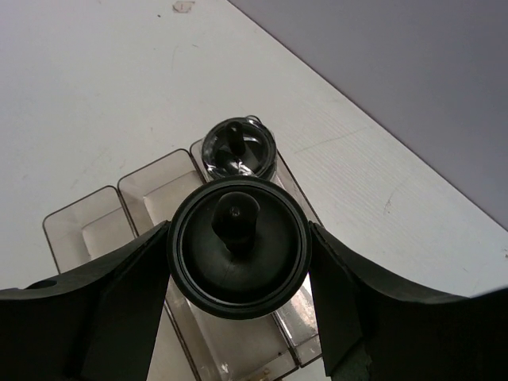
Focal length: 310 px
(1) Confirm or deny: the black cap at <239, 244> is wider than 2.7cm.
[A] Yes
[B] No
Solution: [A]
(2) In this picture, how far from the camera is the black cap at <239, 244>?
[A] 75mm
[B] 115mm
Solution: [B]
